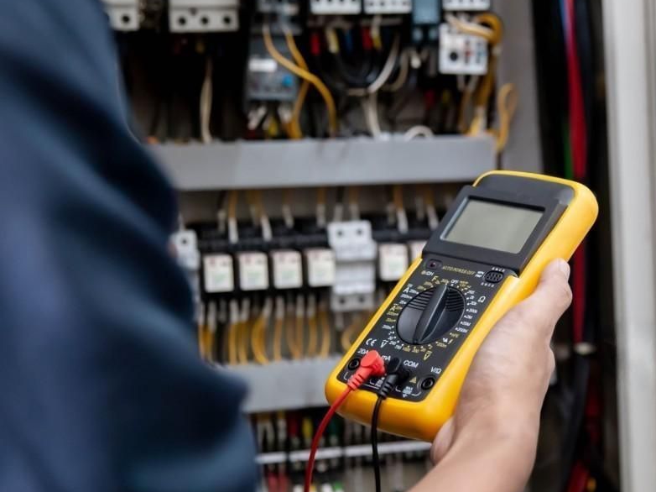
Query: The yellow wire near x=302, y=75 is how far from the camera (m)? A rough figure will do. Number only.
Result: 1.26
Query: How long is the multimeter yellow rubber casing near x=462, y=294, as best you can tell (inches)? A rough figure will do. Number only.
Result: 8
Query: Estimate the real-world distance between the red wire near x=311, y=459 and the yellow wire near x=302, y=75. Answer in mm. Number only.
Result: 547
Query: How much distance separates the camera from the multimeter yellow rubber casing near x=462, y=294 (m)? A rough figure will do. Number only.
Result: 0.86
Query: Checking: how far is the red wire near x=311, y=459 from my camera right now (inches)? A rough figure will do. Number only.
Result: 31
